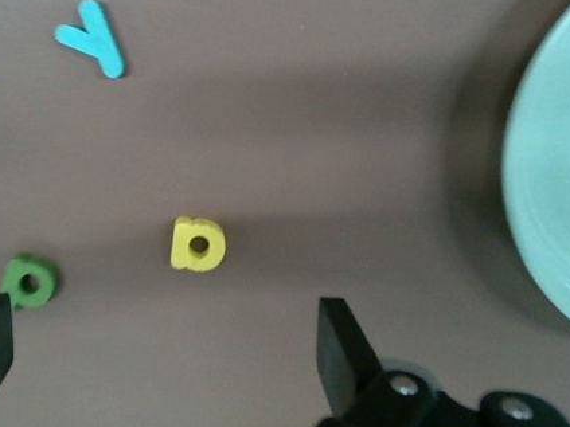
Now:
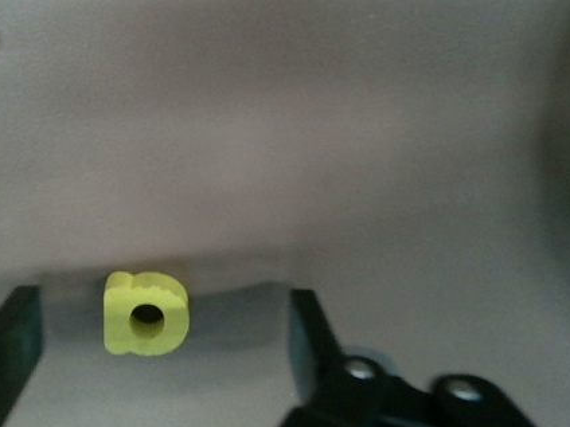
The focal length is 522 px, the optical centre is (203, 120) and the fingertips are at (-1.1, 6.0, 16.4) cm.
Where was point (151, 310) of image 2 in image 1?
[202, 240]
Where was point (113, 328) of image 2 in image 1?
[177, 250]
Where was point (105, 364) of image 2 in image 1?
[168, 277]
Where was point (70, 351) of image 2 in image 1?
[146, 267]
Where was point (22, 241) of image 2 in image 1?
[128, 192]
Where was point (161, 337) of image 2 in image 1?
[207, 258]
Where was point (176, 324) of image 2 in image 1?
[217, 250]
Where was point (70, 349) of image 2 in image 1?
[146, 266]
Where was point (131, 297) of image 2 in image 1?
[190, 231]
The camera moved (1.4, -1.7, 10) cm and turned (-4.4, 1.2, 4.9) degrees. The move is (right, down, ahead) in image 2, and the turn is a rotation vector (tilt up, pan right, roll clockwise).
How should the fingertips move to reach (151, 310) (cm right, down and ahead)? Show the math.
Match in image 1: (202, 240)
Lens distortion: small
With the camera's turn undone = (202, 240) rotated by (4.4, -1.2, -4.9) degrees = (200, 199)
Disparity in y = 199 - 310 = -111 px
Pixels from centre = 199 - 120 = 79 px
Depth = (focal length * move down - pixels from centre * move ahead) / disparity = (522 * (-1.7) - 79 * 10) / (-111) = (-887.4 - 790) / (-111) = -1677.4 / (-111) = 15.1 cm
Right of the camera = (x - centre x) * depth / focal length = (151 - 203) * 15.1 / 522 = -1.5 cm
Down from the camera = (y - centre y) * depth / focal length = (310 - 120) * 15.1 / 522 = 5.5 cm
From the fingertips = (right, down, depth) - fingertips = (-1.5, 5.5, 15.1) - (-1.1, 6.0, 16.4) = (-0.4, -0.5, -1.3) cm
Is that point where the fingertips would close? yes
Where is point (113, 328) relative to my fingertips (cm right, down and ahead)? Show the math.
Match in image 1: (177, 250)
Lens distortion: small
With the camera's turn undone = (177, 250) rotated by (4.4, -1.2, -4.9) degrees = (176, 210)
Disparity in y = 210 - 328 = -118 px
Pixels from centre = 210 - 120 = 90 px
Depth = (focal length * move down - pixels from centre * move ahead) / disparity = (522 * (-1.7) - 90 * 10) / (-118) = (-887.4 - 900) / (-118) = -1787.4 / (-118) = 15.1 cm
Right of the camera = (x - centre x) * depth / focal length = (113 - 203) * 15.1 / 522 = -2.6 cm
Down from the camera = (y - centre y) * depth / focal length = (328 - 120) * 15.1 / 522 = 6.0 cm
From the fingertips = (right, down, depth) - fingertips = (-2.6, 6.0, 15.1) - (-1.1, 6.0, 16.4) = (-1.5, 0.0, -1.3) cm
Is that point where the fingertips would close? yes
